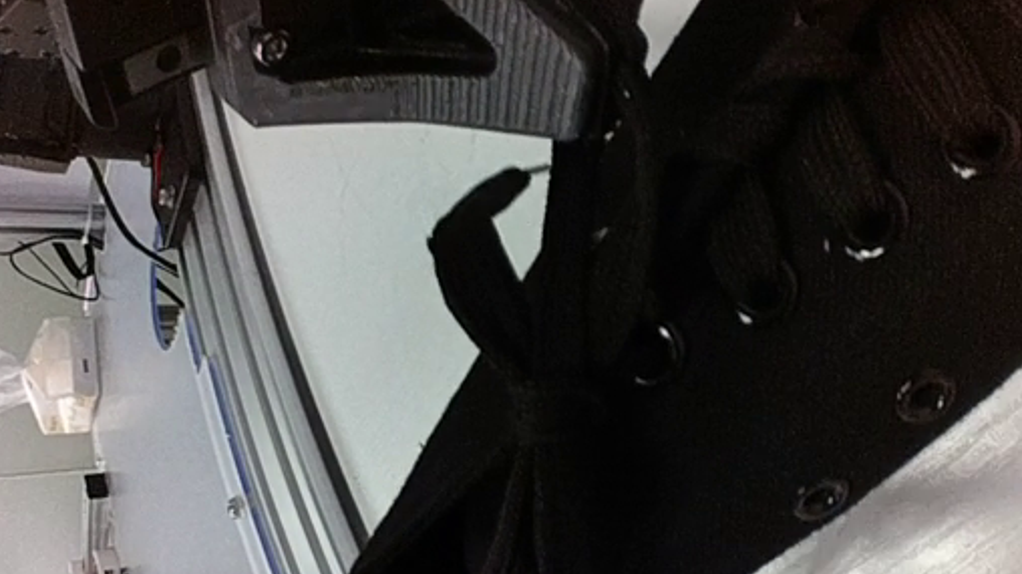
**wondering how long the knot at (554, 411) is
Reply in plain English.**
1.2 cm.

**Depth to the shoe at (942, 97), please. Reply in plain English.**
The camera is 6.6 cm from the shoe at (942, 97).

